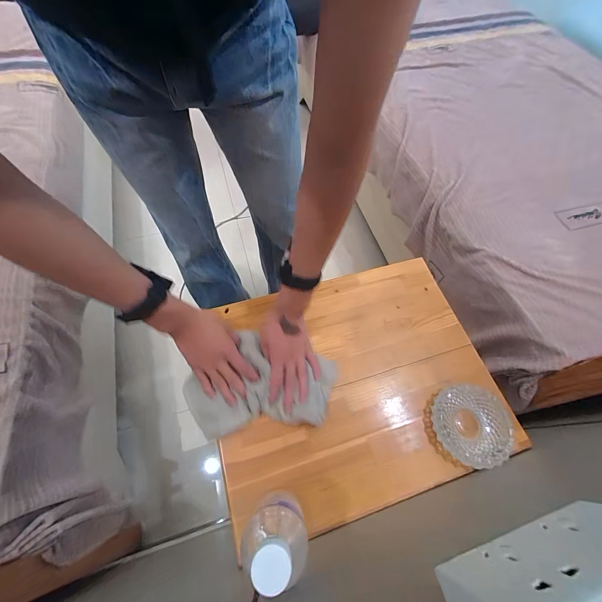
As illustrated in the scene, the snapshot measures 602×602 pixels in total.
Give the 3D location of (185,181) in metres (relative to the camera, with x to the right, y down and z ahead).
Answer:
(-0.230, -0.238, 0.575)

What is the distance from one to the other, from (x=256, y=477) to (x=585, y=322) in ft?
2.675

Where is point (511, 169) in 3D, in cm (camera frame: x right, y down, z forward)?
(78.4, -48.9, 107.9)

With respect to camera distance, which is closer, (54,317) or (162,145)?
(162,145)

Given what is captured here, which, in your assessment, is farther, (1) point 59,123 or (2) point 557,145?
(2) point 557,145

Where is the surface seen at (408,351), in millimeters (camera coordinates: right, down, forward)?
(204, 96, 548)

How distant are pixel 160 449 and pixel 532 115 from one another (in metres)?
1.947

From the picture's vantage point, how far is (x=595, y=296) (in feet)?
2.386

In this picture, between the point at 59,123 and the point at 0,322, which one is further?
the point at 59,123

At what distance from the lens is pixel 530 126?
1178 millimetres

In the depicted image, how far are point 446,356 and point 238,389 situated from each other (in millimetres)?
394

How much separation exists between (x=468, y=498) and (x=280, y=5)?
824 mm

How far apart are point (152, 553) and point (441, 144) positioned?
1.610 metres

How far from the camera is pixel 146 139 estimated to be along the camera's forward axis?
1.609 feet

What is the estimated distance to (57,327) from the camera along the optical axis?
708 millimetres

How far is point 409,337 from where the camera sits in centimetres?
56.5

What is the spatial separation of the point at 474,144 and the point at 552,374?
0.847 metres

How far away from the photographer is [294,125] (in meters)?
0.561

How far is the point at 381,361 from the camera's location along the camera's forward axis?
53.8 centimetres

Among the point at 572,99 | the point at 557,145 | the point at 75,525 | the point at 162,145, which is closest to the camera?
the point at 162,145

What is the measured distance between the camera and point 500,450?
0.466m

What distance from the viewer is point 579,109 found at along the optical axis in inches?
47.48

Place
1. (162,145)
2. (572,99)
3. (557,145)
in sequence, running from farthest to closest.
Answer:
(572,99)
(557,145)
(162,145)
